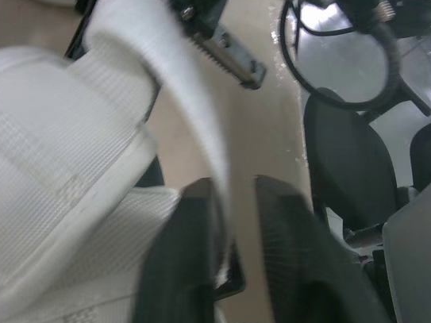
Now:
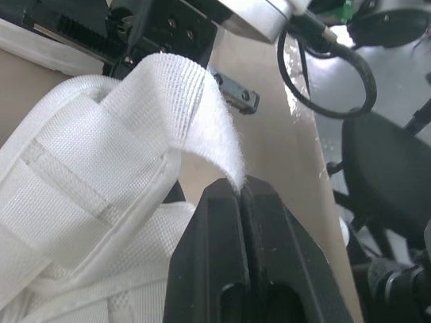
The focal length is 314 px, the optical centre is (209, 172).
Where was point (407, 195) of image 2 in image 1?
[353, 180]
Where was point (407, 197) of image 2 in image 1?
[353, 181]
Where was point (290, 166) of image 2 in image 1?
[271, 145]
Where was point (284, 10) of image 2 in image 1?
out of view
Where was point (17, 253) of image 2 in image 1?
out of view
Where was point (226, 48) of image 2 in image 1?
out of view
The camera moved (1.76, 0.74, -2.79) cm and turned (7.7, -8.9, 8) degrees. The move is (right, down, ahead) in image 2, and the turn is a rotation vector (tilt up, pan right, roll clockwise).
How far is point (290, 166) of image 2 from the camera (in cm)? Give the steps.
Same point in image 1: (271, 145)
Lens distortion: small
With the camera's turn undone = (271, 145) rotated by (-7.7, 8.9, -8) degrees = (322, 175)
Disparity in x = 322 - 290 = 32 px
Pixels from centre = 322 - 209 = 113 px
Depth = (focal length * move right - pixels from centre * move ahead) / disparity = (314 * 1.76 - 113 * (-2.79)) / 32 = (552.64 - (-315.27)) / 32 = 867.91 / 32 = 27.1 cm
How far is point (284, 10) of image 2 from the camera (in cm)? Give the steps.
Same point in image 1: out of view, so can't triangulate
Depth ≈ 10.2 cm
